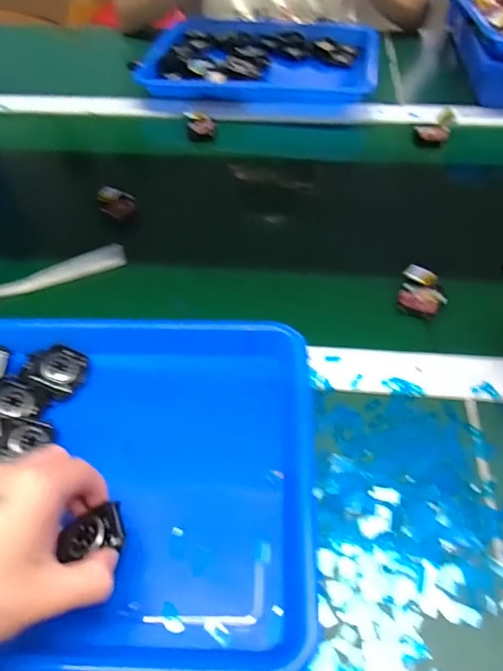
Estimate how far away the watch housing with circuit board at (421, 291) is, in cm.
47.7
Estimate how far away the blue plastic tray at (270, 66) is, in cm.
77.0
